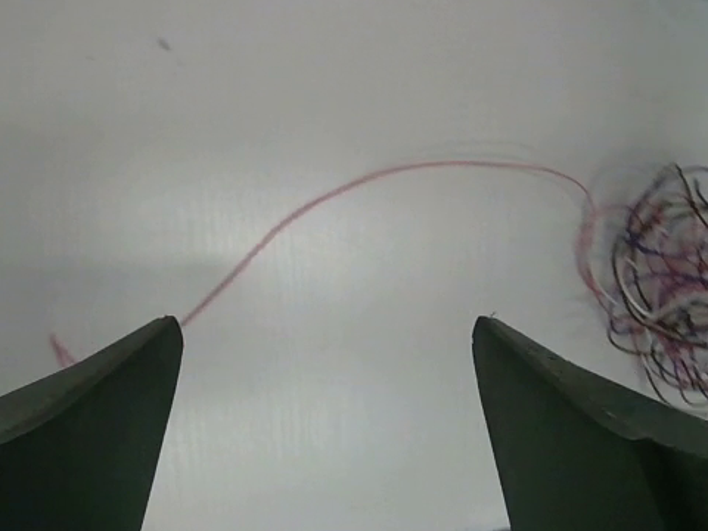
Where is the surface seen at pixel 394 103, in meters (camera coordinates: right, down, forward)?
(0.020, -0.088, 0.313)

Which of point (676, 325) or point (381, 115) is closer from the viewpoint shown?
point (381, 115)

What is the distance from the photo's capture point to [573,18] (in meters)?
0.358

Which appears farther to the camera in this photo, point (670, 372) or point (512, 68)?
point (670, 372)

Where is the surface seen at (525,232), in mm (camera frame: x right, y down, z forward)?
(102, -20, 354)

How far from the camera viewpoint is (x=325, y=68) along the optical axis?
29.6 centimetres

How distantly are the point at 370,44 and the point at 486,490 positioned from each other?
0.270 m

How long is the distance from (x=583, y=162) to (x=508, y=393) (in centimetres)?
28.4

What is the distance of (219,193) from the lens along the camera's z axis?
0.278 meters

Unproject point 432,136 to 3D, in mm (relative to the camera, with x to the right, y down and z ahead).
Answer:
(42, -72, 324)

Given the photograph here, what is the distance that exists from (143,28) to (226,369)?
0.168m

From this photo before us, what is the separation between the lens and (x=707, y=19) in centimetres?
40.4

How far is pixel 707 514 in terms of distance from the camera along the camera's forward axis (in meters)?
0.059

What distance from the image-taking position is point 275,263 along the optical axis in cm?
29.2

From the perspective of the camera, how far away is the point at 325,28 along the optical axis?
29.5 cm

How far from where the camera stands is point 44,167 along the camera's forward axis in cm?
24.7

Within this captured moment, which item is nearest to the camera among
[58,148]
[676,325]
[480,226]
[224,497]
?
[58,148]

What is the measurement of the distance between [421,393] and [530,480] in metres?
0.224

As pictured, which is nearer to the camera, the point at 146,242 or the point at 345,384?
the point at 146,242

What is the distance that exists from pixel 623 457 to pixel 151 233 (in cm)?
23.6

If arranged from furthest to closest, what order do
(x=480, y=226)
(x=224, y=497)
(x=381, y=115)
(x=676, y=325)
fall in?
(x=676, y=325), (x=480, y=226), (x=381, y=115), (x=224, y=497)

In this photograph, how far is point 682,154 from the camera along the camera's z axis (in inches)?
15.86

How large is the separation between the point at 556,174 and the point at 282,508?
25.3 cm
